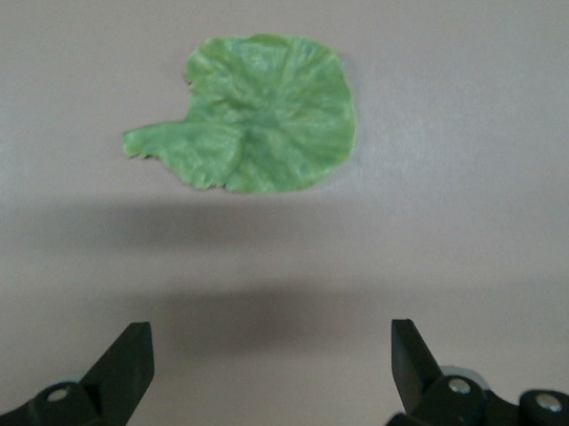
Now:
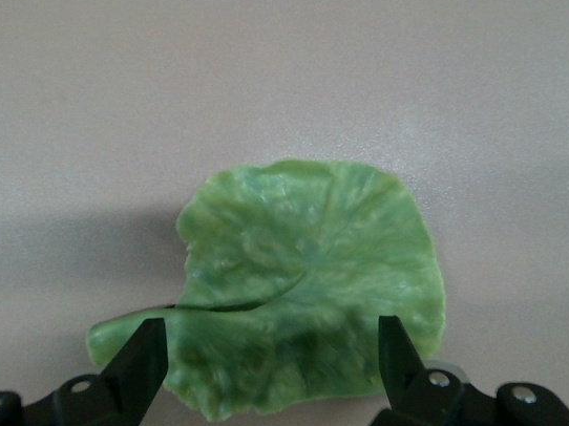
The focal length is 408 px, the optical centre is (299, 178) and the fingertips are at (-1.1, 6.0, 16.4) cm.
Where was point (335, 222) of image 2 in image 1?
[288, 76]
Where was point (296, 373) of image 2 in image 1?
[255, 169]
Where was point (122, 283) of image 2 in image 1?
[146, 107]
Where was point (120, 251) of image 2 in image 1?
[146, 85]
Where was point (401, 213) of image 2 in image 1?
[330, 70]
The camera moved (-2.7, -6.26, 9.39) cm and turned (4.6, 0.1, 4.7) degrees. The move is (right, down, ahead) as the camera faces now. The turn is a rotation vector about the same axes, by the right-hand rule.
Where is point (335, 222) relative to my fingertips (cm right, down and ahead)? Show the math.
Same point in image 1: (288, 76)
Lens distortion: small
Corrected for the turn = (288, 76) rotated by (-4.6, -0.1, -4.7) degrees = (281, 111)
Parallax in y = 111 − 222 = -111 px
Pixels from centre = 111 − 178 = -67 px
Depth = (focal length × move down − pixels from centre × move ahead) ÷ parallax = (408 × (-6.26) − (-67) × 9.39) ÷ (-111) = (-2554.08 − (-629.13)) ÷ (-111) = -1924.95 ÷ (-111) = 17.3 cm
Right of the camera = (x − centre x) × depth ÷ focal length = (335 − 299) × 17.3 ÷ 408 = 1.5 cm
Down from the camera = (y − centre y) × depth ÷ focal length = (222 − 178) × 17.3 ÷ 408 = 1.9 cm
From the fingertips = (right, down, depth) − fingertips = (1.5, 1.9, 17.3) − (-1.1, 6.0, 16.4) = (2.6, -4.1, 0.9) cm
Would the fingertips close on that exact spot? no
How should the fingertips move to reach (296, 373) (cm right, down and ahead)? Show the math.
Same point in image 1: (255, 169)
Lens distortion: small
Corrected for the turn = (255, 169) rotated by (-4.6, -0.1, -4.7) degrees = (255, 205)
Parallax in y = 205 − 373 = -168 px
Pixels from centre = 205 − 178 = 27 px
Depth = (focal length × move down − pixels from centre × move ahead) ÷ parallax = (408 × (-6.26) − 27 × 9.39) ÷ (-168) = (-2554.08 − 253.53) ÷ (-168) = -2807.61 ÷ (-168) = 16.7 cm
Right of the camera = (x − centre x) × depth ÷ focal length = (296 − 299) × 16.7 ÷ 408 = -0.1 cm
Down from the camera = (y − centre y) × depth ÷ focal length = (373 − 178) × 16.7 ÷ 408 = 8.0 cm
From the fingertips = (right, down, depth) − fingertips = (-0.1, 8.0, 16.7) − (-1.1, 6.0, 16.4) = (1.0, 2.0, 0.3) cm
Would the fingertips close on that exact spot? no
